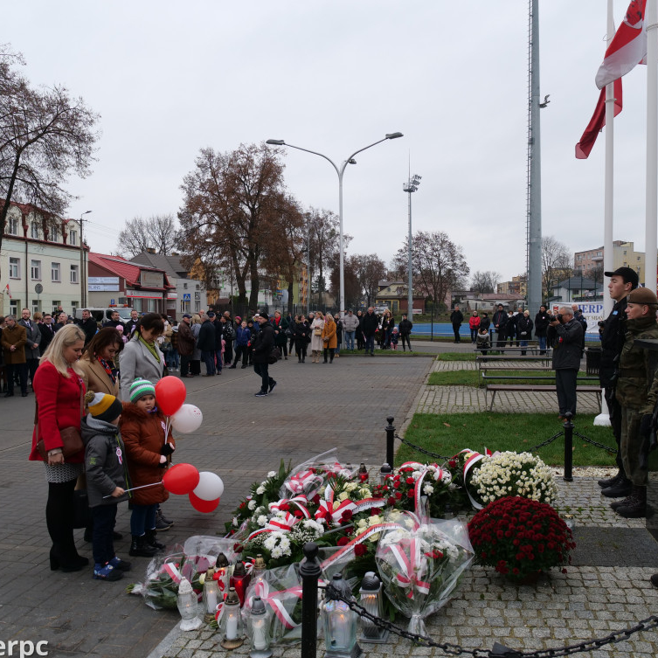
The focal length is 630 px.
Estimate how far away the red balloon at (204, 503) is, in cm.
538.3
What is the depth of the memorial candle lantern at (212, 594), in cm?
417.6
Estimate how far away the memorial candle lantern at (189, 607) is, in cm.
410.9
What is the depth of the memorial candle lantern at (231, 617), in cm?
387.5
